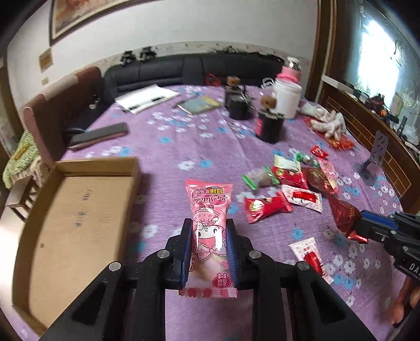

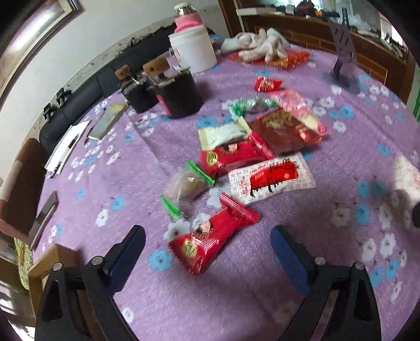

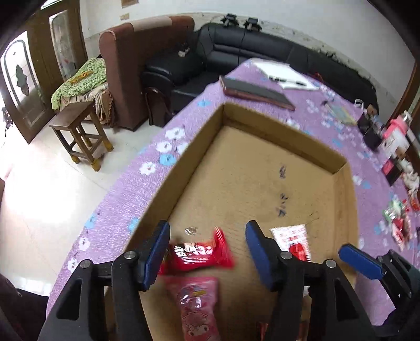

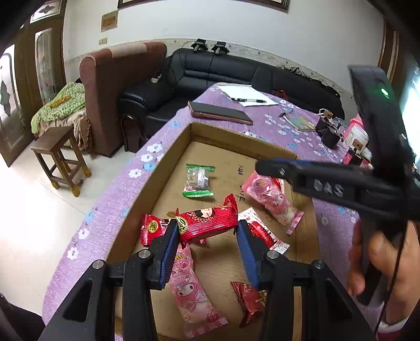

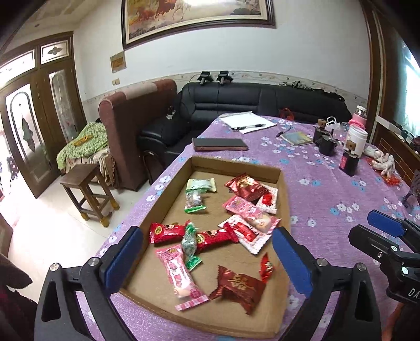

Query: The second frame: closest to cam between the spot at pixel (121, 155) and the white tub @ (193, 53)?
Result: The spot at pixel (121, 155).
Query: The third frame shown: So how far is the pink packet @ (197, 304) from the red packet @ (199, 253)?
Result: 4.3 centimetres or so.
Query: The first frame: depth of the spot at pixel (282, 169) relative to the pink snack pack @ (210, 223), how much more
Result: Something like 13.7 centimetres.
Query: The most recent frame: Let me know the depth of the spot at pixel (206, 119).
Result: That's 148.5 centimetres.
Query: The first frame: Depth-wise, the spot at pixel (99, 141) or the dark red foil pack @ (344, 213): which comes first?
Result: The dark red foil pack @ (344, 213) sits closer.
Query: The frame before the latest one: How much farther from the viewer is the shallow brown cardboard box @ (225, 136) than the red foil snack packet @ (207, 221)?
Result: Something like 15.9 centimetres.
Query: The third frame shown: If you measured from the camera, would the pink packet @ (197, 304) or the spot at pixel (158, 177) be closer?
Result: The pink packet @ (197, 304) is in front.
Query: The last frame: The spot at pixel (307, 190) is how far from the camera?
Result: Roughly 31.1 centimetres.
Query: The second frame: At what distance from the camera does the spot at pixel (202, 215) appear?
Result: 13.9 centimetres or so.
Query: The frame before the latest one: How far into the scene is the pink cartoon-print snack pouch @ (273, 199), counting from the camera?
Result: Close to 18.8 centimetres.
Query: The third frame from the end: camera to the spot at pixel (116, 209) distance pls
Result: 14.6 centimetres, roughly.
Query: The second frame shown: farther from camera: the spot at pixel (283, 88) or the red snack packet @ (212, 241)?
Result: The spot at pixel (283, 88) is further away.
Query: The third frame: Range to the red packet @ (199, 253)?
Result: I'd say 11.7 centimetres.
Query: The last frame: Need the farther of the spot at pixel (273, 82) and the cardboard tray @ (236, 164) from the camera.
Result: The spot at pixel (273, 82).
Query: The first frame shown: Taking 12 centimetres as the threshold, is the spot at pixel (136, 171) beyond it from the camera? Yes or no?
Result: Yes.
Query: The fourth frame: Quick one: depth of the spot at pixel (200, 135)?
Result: 28.1 centimetres, roughly.
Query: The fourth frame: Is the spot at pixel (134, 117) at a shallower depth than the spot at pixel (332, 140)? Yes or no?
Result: No.
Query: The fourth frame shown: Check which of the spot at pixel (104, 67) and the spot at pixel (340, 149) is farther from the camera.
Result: Looks like the spot at pixel (104, 67).
